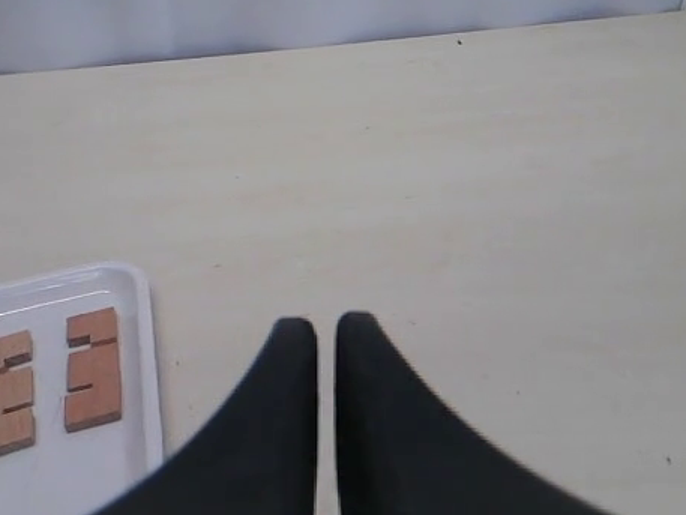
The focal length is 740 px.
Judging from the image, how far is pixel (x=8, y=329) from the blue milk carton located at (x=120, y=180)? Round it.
I don't see a blue milk carton.
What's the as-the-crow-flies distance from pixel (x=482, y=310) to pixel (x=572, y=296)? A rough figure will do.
49 millimeters
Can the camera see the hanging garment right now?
no
